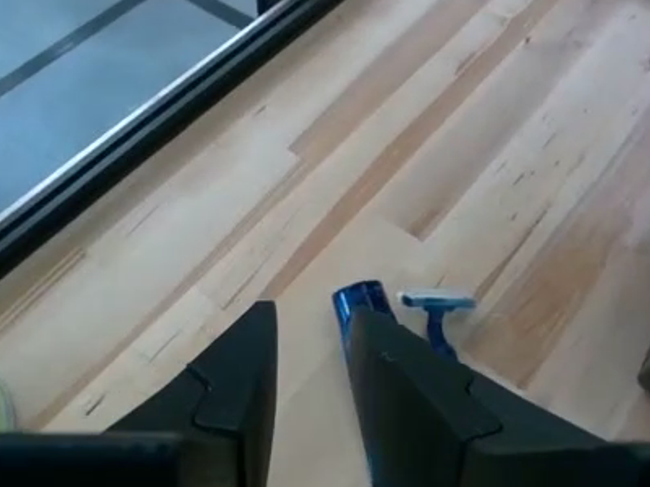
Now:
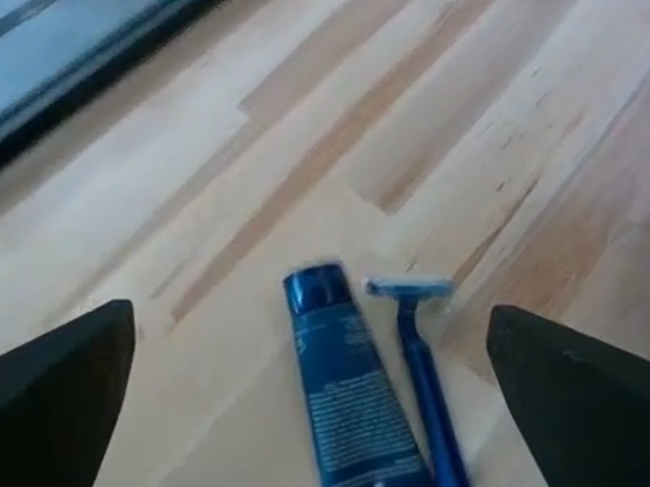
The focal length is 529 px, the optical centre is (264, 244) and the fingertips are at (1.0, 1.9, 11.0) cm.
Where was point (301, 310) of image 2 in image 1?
[348, 319]
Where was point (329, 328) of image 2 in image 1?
[371, 334]
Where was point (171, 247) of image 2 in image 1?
[238, 267]
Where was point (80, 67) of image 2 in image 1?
[154, 119]
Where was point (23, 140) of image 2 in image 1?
[107, 179]
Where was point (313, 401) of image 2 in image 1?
[360, 394]
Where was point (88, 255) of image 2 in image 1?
[169, 274]
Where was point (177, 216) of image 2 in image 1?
[241, 241]
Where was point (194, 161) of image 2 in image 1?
[253, 195]
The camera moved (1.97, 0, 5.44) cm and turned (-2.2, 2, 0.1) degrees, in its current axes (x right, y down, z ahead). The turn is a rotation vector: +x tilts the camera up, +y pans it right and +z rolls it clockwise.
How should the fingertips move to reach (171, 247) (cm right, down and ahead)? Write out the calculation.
Match in image 1: (238, 267)
Lens distortion: small
With the camera's turn undone = (238, 267) rotated by (2.2, -2, -0.1) degrees = (220, 247)
Disparity in x = 220 − 171 = 49 px
Pixels from centre = 220 − 264 = -44 px
Depth = (focal length × move right − pixels from centre × move ahead) ÷ disparity = (529 × 1.97 − (-44) × 5.44) ÷ 49 = (1042.13 − (-239.36)) ÷ 49 = 1281.49 ÷ 49 = 26.2 cm
Right of the camera = (x − centre x) × depth ÷ focal length = (171 − 264) × 26.2 ÷ 529 = -4.6 cm
Down from the camera = (y − centre y) × depth ÷ focal length = (247 − 244) × 26.2 ÷ 529 = 0.1 cm
From the fingertips = (right, down, depth) − fingertips = (-4.6, 0.1, 26.2) − (1.0, 1.9, 11.0) = (-5.6, -1.8, 15.2) cm
If I closed now, would that point be between the fingertips? no
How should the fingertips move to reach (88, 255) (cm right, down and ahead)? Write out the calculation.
Match in image 1: (169, 274)
Lens distortion: small
With the camera's turn undone = (169, 274) rotated by (2.2, -2, -0.1) degrees = (150, 254)
Disparity in x = 150 − 88 = 62 px
Pixels from centre = 150 − 264 = -114 px
Depth = (focal length × move right − pixels from centre × move ahead) ÷ disparity = (529 × 1.97 − (-114) × 5.44) ÷ 62 = (1042.13 − (-620.16)) ÷ 62 = 1662.29 ÷ 62 = 26.8 cm
Right of the camera = (x − centre x) × depth ÷ focal length = (88 − 264) × 26.8 ÷ 529 = -8.9 cm
Down from the camera = (y − centre y) × depth ÷ focal length = (255 − 244) × 26.8 ÷ 529 = 0.6 cm
From the fingertips = (right, down, depth) − fingertips = (-8.9, 0.6, 26.8) − (1.0, 1.9, 11.0) = (-9.9, -1.3, 15.8) cm
If I closed now, would that point be between the fingertips? no
